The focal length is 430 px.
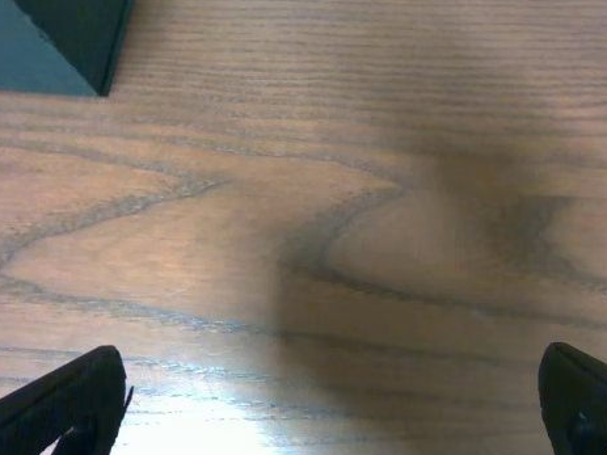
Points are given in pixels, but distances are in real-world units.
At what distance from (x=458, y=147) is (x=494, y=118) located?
0.080 feet

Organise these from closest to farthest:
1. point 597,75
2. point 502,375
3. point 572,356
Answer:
1. point 572,356
2. point 502,375
3. point 597,75

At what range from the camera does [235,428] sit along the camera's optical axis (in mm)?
170

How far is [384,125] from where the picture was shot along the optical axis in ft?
0.660

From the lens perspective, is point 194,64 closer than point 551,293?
No

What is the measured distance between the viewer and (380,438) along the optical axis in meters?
0.166

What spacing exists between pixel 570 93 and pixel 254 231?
0.168 meters

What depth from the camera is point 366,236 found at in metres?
0.187

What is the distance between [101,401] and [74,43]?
15.9cm

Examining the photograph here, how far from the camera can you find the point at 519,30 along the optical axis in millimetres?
212

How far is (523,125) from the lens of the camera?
19.7cm

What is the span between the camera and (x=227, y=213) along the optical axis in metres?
0.194

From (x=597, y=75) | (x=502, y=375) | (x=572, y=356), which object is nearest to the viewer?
(x=572, y=356)

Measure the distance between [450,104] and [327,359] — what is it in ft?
0.435

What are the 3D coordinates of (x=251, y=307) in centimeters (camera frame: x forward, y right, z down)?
(18.2, -2.2, 3.4)

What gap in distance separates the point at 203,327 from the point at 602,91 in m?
0.219

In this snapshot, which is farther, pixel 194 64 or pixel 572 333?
pixel 194 64

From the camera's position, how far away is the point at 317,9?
22.1cm

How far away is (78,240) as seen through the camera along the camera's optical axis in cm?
19.4

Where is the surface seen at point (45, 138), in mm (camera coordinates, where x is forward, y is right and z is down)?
(208, -123, -43)

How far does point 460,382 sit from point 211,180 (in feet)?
0.454

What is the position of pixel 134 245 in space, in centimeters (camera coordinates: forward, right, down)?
(19.2, -7.4, 0.8)

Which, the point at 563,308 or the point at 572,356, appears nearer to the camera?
the point at 572,356
